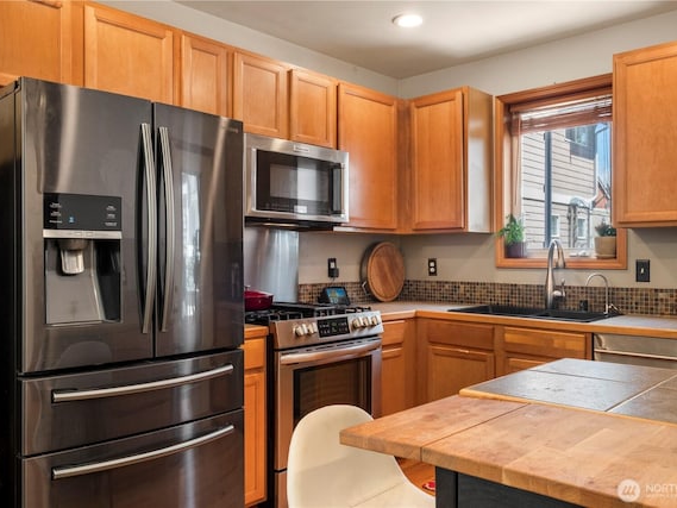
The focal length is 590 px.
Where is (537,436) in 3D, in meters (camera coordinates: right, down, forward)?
(0.37, 0.34, 1.09)

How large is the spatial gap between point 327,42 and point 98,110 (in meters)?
1.98

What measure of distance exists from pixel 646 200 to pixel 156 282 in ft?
7.75

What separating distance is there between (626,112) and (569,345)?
1.22 m

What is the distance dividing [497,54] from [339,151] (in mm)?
1357

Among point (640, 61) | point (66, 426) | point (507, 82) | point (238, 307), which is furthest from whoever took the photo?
point (507, 82)

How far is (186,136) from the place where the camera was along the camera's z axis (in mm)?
2307

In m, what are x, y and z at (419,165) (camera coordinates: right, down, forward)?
(0.53, -0.58, 3.89)

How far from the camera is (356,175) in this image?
3.63 meters

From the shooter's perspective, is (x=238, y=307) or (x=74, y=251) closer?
(x=74, y=251)

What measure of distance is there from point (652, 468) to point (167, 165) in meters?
1.85

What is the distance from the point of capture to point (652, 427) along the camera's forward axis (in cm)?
113

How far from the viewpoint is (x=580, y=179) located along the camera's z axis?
371 cm

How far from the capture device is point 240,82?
3.00 metres

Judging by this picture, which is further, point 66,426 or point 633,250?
point 633,250

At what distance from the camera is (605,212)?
11.8 feet

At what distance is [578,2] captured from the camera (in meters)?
3.08

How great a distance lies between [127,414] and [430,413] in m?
1.27

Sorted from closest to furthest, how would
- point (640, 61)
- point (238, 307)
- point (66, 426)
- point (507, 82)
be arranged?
point (66, 426) < point (238, 307) < point (640, 61) < point (507, 82)

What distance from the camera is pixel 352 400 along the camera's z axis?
3.09m

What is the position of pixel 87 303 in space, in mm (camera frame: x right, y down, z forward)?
(-873, 174, 2078)

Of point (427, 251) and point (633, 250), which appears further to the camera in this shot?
point (427, 251)

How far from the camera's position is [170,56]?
2.73 meters
